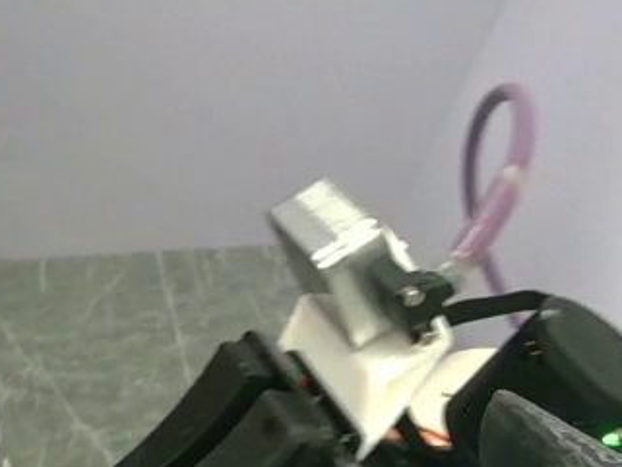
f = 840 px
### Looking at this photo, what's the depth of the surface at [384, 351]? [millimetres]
250 millimetres or so.

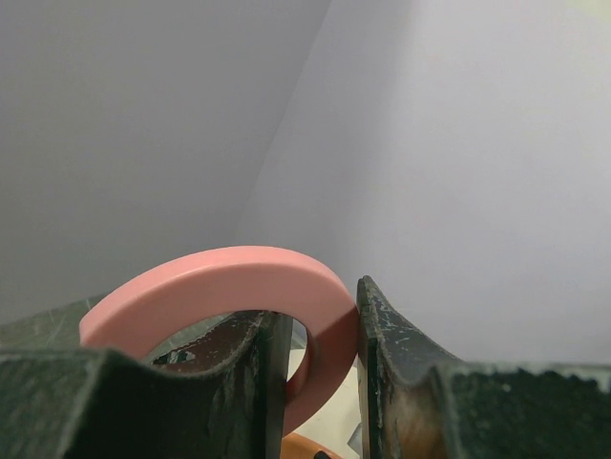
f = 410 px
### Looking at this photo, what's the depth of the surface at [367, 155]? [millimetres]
889 millimetres or so.

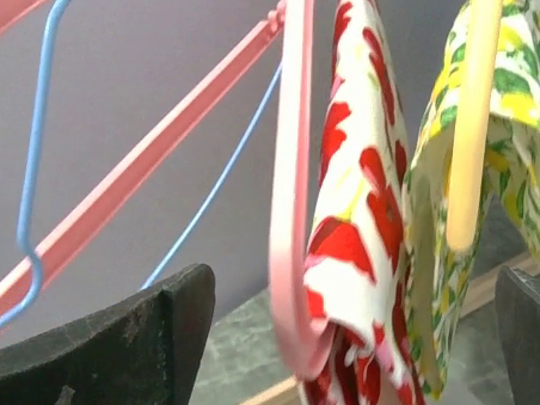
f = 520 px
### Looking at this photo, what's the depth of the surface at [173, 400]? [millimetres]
126 millimetres or so.

